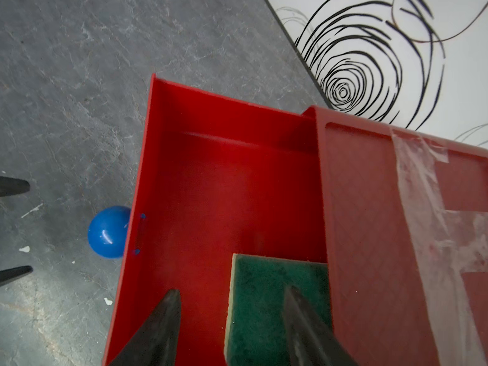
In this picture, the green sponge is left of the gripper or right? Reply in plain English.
Should be right.
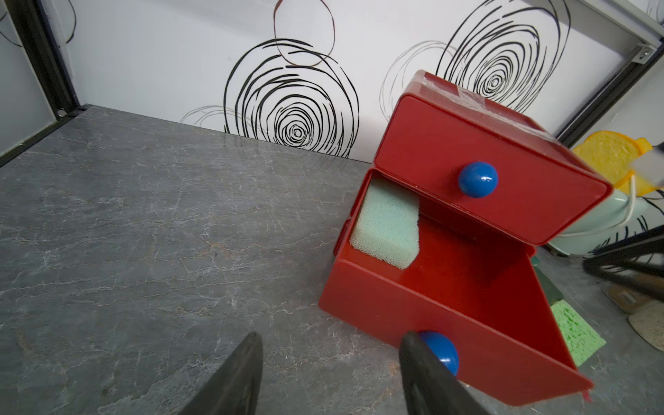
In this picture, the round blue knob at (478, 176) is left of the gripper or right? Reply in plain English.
Should be right.
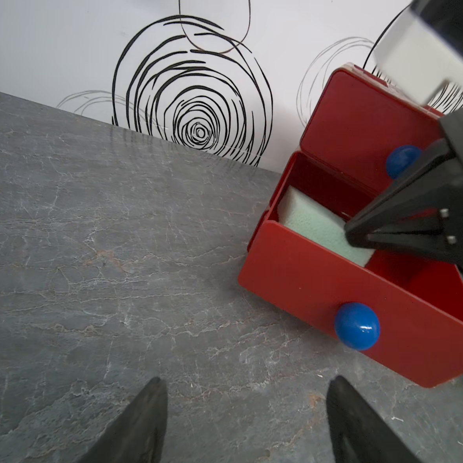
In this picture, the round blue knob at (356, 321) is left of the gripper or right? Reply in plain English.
Should be right.
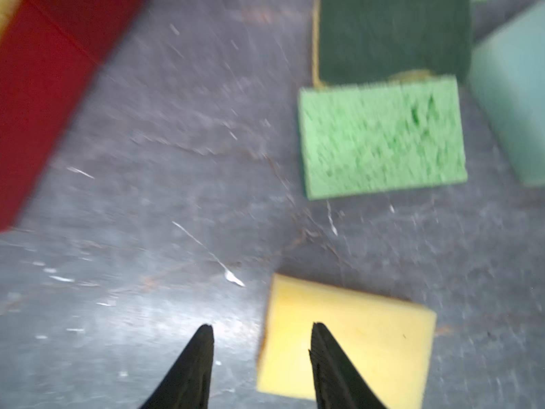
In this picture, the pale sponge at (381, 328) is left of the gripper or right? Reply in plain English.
Should be right.
